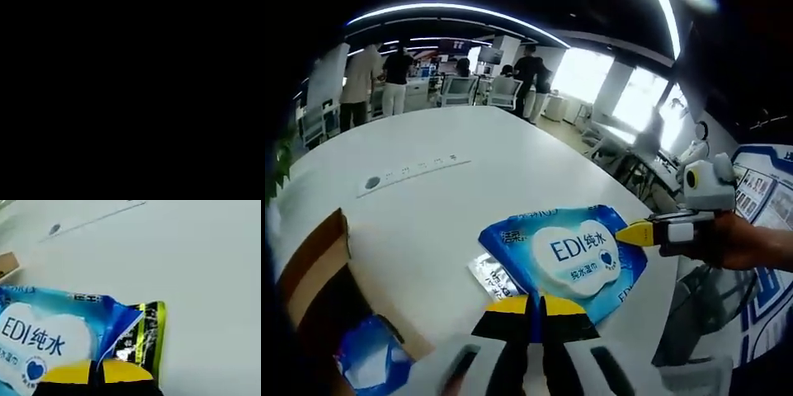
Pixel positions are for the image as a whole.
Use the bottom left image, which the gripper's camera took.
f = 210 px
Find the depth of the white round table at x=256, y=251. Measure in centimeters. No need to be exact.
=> 23 centimeters
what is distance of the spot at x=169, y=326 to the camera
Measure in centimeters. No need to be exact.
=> 23 centimeters
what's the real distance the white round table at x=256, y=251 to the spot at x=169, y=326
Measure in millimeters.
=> 146 millimeters
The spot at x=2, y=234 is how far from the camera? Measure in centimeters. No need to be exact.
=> 71 centimeters
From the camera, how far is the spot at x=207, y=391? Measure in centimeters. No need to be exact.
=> 18 centimeters
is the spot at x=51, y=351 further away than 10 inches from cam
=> no
